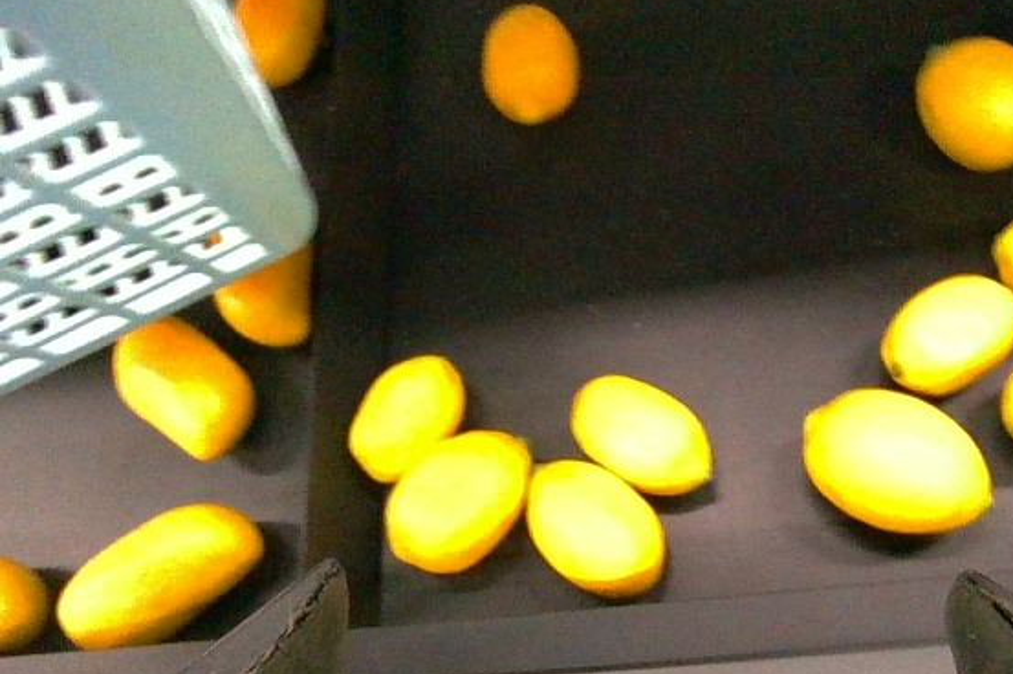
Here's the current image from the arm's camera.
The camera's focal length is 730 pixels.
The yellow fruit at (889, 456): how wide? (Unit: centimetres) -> Approximately 8.3 centimetres.
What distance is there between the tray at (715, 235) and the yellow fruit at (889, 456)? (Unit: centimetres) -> Approximately 19.8 centimetres.
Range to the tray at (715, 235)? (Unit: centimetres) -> Approximately 47.3 centimetres.
